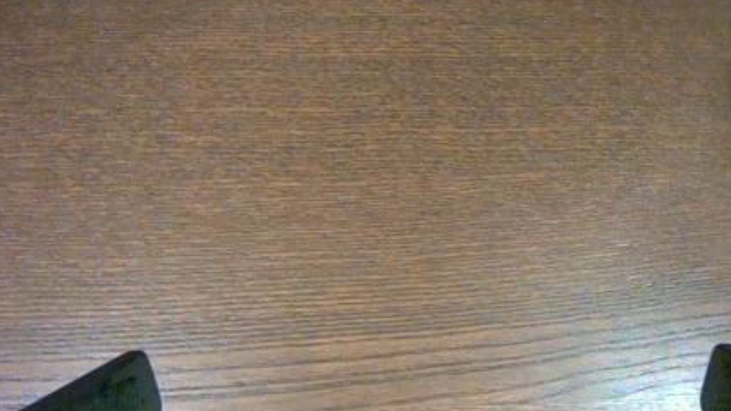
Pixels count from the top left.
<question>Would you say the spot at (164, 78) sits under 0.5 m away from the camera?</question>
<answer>Yes</answer>
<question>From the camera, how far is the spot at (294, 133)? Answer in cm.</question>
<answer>The spot at (294, 133) sits about 22.7 cm away.</answer>
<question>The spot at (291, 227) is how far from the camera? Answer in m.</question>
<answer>0.232 m or so.</answer>
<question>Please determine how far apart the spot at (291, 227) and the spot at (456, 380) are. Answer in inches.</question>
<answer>About 3.7 in apart.</answer>
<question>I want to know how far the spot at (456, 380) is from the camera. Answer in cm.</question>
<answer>Depth: 23.5 cm.</answer>
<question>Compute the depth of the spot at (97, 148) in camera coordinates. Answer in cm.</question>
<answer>I'd estimate 23.3 cm.</answer>
